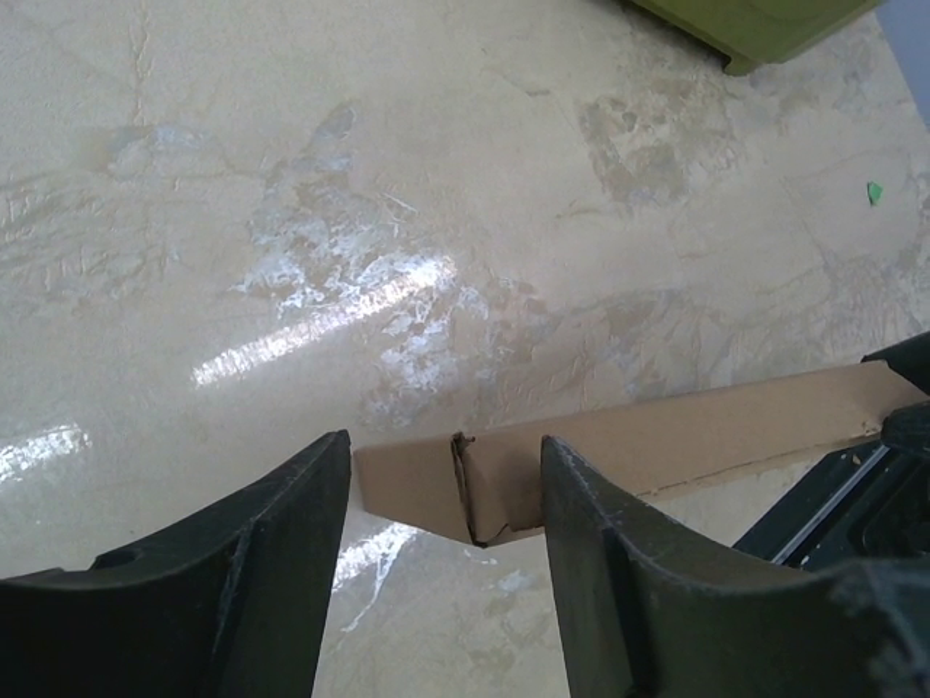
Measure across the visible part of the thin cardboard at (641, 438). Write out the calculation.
Actual span ≈ 3.1 cm
Endpoints: (636, 404), (652, 499)
Apparent span = √((652 - 636)² + (499 - 404)²) = 96 px
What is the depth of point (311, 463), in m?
0.12
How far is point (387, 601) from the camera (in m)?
0.27
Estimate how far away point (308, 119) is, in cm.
28.9
